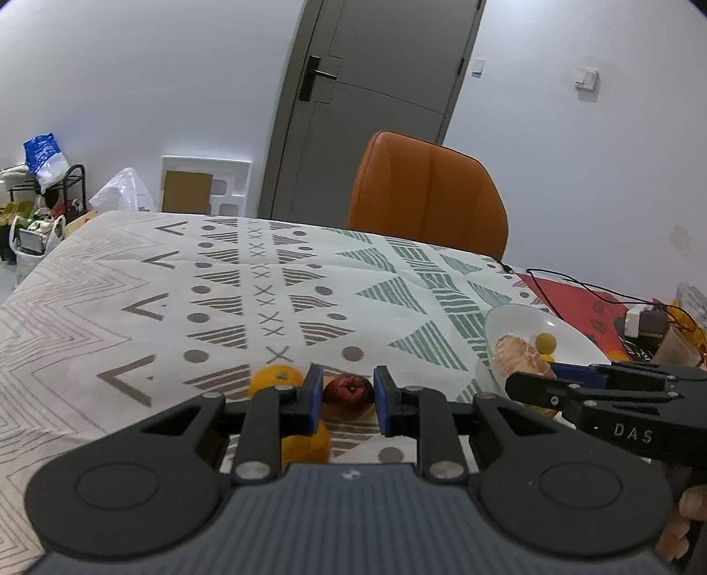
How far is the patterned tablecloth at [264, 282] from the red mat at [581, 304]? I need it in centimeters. Going straight from the patterned tablecloth at [264, 282] to the red mat at [581, 304] covers 62.0 centimeters.
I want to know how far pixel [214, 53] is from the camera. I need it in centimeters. Pixel [214, 53] sits 116.1 centimeters from the camera.
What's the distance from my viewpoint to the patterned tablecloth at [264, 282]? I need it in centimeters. The distance from the camera to the patterned tablecloth at [264, 282] is 33.6 centimeters.
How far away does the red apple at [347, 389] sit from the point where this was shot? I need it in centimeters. The red apple at [347, 389] lies at roughly 13.0 centimeters from the camera.
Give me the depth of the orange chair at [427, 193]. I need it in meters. The camera is separated from the orange chair at [427, 193] by 0.817 meters.
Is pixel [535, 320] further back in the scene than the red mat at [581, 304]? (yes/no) No
